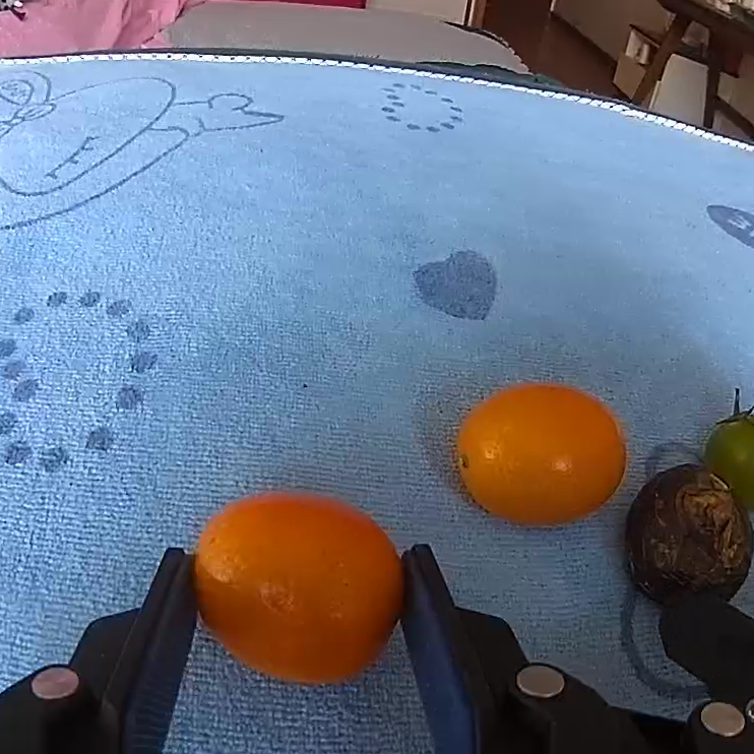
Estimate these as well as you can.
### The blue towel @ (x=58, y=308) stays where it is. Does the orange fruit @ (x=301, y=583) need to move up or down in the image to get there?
Up

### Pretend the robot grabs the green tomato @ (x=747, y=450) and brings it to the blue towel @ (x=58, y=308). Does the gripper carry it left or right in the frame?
Left

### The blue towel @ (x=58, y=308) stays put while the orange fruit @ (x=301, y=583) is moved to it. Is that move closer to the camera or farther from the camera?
Farther

